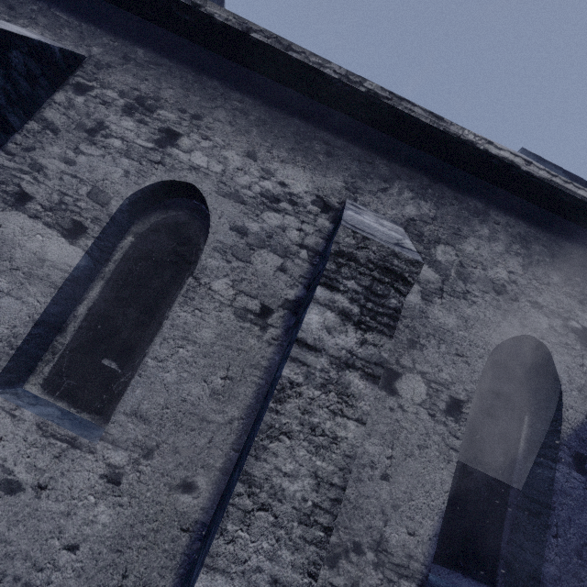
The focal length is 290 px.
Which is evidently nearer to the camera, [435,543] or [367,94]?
[435,543]

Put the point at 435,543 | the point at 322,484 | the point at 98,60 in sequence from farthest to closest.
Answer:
the point at 98,60
the point at 435,543
the point at 322,484

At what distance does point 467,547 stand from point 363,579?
1.30 metres

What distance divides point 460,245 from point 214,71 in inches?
150

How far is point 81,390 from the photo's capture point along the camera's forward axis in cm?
303

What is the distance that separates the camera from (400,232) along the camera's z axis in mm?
2904

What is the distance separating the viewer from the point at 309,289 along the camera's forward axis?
293 centimetres

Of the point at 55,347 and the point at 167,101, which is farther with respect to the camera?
the point at 167,101

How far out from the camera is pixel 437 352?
319cm

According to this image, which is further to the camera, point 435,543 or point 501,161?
point 501,161

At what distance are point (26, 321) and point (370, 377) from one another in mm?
3161

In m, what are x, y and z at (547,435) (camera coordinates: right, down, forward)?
(2.81, 1.57, 3.25)

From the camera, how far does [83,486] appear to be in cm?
251

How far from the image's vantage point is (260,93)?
378 centimetres

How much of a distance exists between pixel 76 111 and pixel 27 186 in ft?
3.48

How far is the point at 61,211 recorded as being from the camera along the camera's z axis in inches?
121

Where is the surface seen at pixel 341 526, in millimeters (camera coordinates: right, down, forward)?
(437, 2117, 2662)

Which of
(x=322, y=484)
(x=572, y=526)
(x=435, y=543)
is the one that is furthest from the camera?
(x=572, y=526)

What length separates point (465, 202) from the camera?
3.73 metres

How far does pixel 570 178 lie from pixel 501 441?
7229 millimetres

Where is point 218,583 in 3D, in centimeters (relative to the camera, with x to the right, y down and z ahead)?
(-39, 153, 154)

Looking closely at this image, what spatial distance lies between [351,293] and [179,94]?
341 centimetres

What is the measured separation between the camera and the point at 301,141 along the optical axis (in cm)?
366
